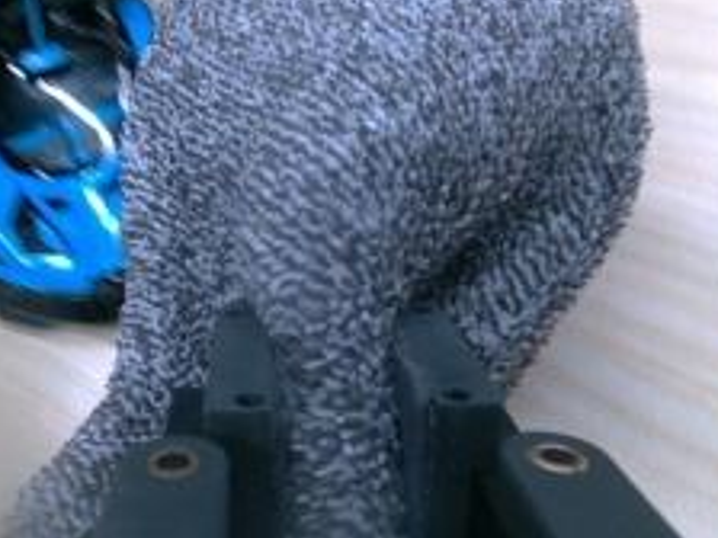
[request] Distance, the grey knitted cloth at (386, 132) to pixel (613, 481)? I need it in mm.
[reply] 49
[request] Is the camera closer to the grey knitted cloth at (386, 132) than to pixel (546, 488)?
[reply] No
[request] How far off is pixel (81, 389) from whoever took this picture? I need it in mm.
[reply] 156
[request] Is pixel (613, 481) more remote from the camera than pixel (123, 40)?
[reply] No
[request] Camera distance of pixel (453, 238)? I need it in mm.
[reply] 96
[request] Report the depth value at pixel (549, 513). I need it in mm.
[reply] 63
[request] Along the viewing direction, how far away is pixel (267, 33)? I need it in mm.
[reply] 110
